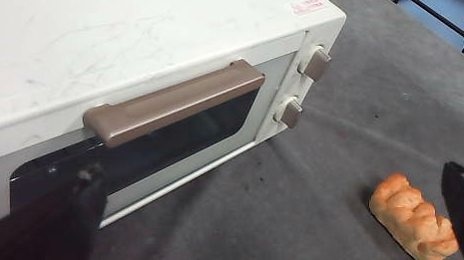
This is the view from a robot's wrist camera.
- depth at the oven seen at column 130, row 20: 0.334m
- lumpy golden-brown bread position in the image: column 412, row 218
